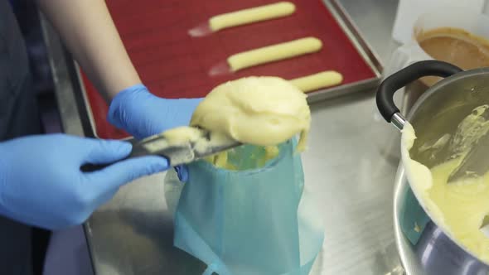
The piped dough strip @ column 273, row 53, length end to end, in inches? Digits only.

5.1

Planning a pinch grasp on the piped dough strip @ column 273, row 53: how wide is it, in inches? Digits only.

0.9

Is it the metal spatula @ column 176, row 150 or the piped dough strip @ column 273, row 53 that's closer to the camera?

metal spatula

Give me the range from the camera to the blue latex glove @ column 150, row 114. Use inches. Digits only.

28.2

